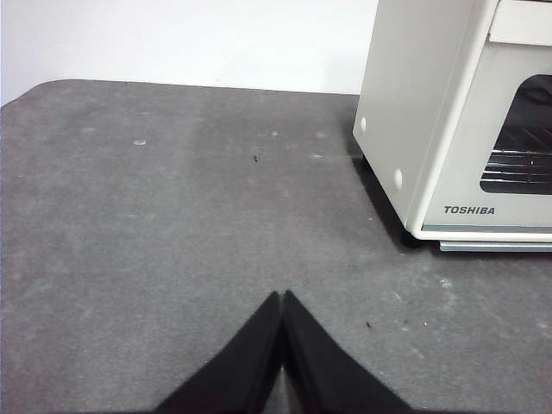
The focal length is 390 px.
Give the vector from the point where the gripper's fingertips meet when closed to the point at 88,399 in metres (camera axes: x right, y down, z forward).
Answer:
(-0.107, 0.075, 0.091)

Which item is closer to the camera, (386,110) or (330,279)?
(330,279)

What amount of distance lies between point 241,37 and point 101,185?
38.8 cm

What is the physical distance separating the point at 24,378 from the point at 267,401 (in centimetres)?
19.8

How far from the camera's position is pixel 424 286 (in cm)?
30.9

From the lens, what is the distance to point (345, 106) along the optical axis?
0.66 m

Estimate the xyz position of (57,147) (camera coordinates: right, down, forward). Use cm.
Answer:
(-26.0, -6.9, 45.5)

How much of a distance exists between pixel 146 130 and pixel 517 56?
1.394ft

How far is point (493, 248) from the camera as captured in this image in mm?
327

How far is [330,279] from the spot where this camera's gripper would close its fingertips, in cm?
18.9

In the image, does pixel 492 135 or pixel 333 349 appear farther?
pixel 492 135

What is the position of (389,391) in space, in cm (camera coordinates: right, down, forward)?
(1.8, 3.1, 6.7)

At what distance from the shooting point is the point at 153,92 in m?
0.65

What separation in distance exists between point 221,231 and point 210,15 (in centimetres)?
44.4

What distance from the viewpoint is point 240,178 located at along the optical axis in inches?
16.98

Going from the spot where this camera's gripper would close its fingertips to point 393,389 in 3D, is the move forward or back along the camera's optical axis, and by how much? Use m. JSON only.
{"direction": "forward", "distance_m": 0.110}

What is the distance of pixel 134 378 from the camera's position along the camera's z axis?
0.743 ft

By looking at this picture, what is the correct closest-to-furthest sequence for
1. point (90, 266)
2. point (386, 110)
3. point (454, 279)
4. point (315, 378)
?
point (315, 378), point (90, 266), point (454, 279), point (386, 110)

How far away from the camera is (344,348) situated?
10.03 inches

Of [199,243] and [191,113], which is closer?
[199,243]

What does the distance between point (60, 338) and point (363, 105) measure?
0.36m

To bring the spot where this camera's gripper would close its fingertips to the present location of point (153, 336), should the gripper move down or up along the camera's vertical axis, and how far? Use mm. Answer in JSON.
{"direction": "down", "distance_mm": 53}

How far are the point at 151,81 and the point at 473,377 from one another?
2.123ft

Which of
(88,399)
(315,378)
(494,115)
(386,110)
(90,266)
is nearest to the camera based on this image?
(315,378)

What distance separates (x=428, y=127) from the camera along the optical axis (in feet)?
0.94

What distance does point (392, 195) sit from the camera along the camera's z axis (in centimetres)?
34.9

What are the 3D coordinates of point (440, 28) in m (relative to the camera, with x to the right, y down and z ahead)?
(0.108, -0.122, 0.269)
